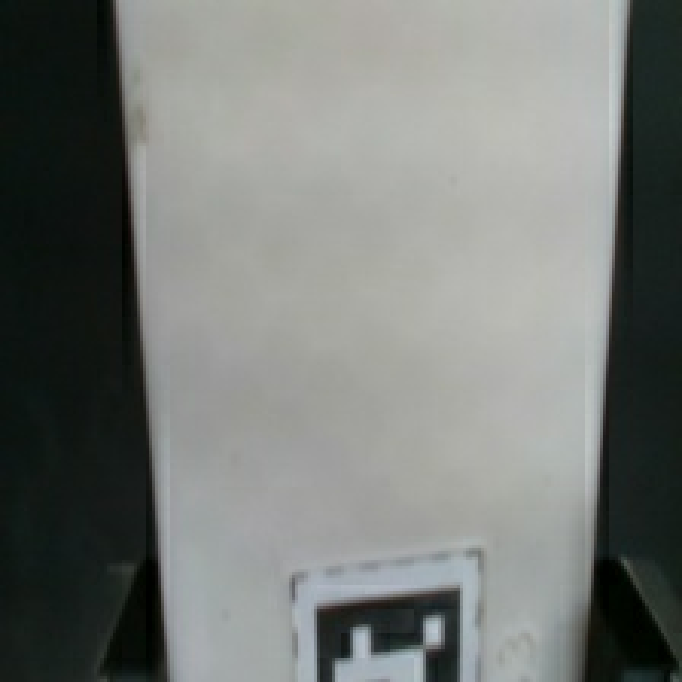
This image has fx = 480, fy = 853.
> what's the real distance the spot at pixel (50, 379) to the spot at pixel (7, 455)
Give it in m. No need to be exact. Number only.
0.03
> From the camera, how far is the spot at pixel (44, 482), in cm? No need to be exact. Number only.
23
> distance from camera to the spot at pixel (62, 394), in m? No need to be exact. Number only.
0.23
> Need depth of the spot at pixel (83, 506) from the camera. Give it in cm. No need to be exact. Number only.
24
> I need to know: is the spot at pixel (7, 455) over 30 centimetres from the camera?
no
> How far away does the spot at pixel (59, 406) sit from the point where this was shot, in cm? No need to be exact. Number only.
23
